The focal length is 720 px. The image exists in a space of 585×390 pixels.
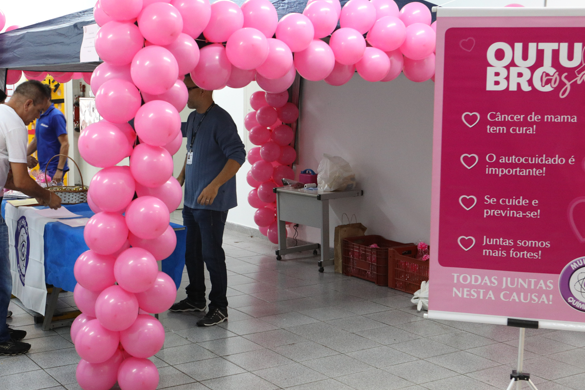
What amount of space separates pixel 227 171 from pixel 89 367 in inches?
64.5

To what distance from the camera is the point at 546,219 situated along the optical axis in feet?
9.64

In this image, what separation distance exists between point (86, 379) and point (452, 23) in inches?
98.0

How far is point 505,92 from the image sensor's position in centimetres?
293

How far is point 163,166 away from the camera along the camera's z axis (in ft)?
11.7

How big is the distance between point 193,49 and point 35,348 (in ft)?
7.18

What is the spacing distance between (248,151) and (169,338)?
12.5 ft

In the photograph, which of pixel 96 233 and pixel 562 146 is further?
pixel 96 233

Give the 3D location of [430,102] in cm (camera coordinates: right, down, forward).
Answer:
(115, -78, 618)

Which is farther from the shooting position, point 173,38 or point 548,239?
point 173,38

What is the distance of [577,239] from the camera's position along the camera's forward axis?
2.93 metres

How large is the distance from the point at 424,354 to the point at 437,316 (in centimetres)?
168

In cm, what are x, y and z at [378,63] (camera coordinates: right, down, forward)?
(51, -79, 439)

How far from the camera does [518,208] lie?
2957 mm

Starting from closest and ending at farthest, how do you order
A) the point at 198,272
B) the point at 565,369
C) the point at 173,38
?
the point at 173,38 < the point at 565,369 < the point at 198,272

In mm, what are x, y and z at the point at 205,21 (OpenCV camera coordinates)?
(-447, -898, 3697)

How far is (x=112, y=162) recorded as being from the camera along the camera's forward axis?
3553 mm

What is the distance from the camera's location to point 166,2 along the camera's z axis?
3.55 meters

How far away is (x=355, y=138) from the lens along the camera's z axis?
696 cm

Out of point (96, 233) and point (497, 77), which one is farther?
point (96, 233)

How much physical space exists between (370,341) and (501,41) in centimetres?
246

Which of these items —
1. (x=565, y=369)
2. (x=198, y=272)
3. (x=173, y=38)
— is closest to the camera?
(x=173, y=38)

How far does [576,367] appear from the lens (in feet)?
14.5
